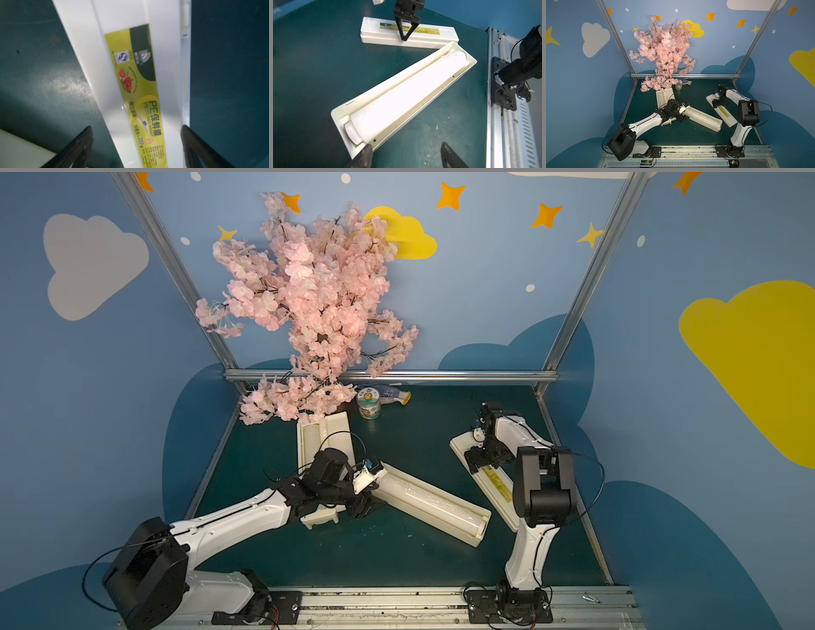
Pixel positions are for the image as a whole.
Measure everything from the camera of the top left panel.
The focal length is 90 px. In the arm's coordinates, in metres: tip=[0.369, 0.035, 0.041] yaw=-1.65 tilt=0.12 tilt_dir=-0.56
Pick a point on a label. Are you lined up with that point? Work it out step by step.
Label: at (140, 87)
Spot straight below the gripper: (134, 131)
Error right in the image ≈ 0.004 m
Error up in the image ≈ 0.047 m
Image right, in the arm's axes = (cos(yaw), sin(yaw)) = (cos(-1.65), sin(-1.65)) = (-0.079, -0.997)
Image up, in the arm's axes = (-sin(yaw), cos(yaw)) = (0.997, -0.079)
Move = error right × image right + error up × image up = 0.004 × (-0.079, -0.997) + 0.047 × (0.997, -0.079) = (0.047, -0.008) m
Goal = tip + move = (0.369, 0.035) + (0.047, -0.008) = (0.416, 0.027) m
Length of the move = √(0.047² + (-0.008)²) = 0.048 m
Lined up (within 0.02 m)? 0.048 ≥ 0.02, so no
